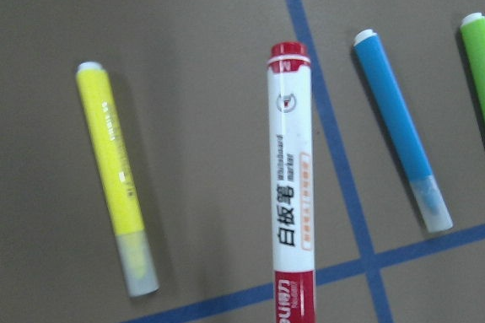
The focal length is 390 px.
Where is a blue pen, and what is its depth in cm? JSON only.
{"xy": [368, 45], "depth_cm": 23.9}
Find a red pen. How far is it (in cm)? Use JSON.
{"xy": [289, 65], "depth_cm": 12.7}
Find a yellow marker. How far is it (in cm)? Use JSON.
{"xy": [93, 78], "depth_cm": 21.2}
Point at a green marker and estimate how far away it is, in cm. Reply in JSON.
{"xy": [475, 28], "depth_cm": 25.1}
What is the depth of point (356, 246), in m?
0.248
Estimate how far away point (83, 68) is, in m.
0.213
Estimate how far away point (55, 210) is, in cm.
22.2
